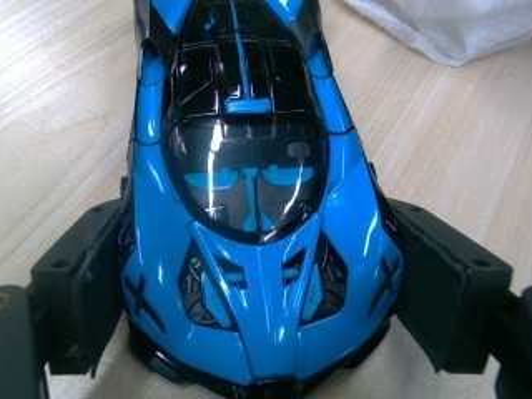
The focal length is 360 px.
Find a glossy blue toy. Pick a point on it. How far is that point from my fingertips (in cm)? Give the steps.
Where the fingertips would meet: at (248, 223), depth: about 11.4 cm
Glossy blue toy: at (260, 246), depth: about 8.4 cm
Ahead = object depth - fingertip depth = 8.4 - 11.4 = -3.0 cm
Right of the fingertips: about 0.0 cm
Down from the fingertips: about 0.3 cm
Straight-line distance = sqrt(ahead^2 + right^2 + down^2) = sqrt((-3.0)^2 + 0.0^2 + 0.3^2) = 3.0 cm
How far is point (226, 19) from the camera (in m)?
0.100
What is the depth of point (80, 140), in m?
0.130
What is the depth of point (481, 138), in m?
0.131
